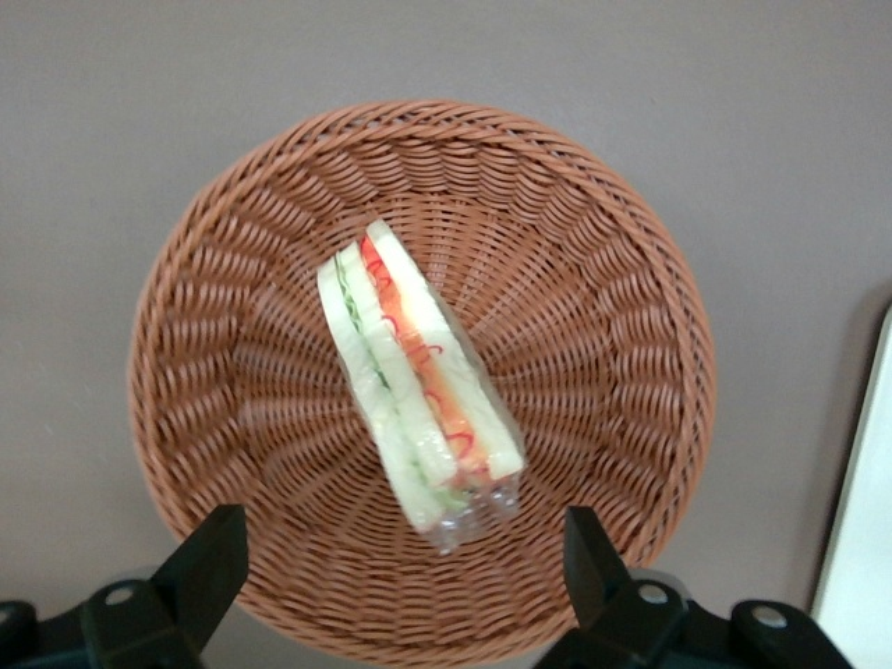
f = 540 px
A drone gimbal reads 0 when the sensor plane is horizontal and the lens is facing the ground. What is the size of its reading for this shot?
Around 8°
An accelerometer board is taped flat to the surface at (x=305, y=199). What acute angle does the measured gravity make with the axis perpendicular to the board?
Around 64°
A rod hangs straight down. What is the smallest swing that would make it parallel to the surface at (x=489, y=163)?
Around 27°
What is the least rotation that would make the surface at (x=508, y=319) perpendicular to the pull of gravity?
Around 4°
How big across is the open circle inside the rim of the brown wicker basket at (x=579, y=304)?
Around 0.27 metres
